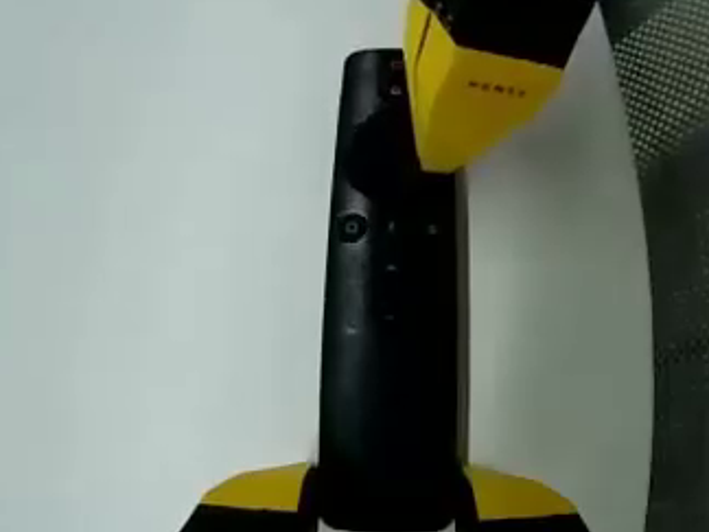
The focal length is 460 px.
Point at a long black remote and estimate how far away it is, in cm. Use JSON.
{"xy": [390, 375], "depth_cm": 12.6}
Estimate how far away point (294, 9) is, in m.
0.180
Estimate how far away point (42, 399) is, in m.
0.128
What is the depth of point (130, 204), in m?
0.152
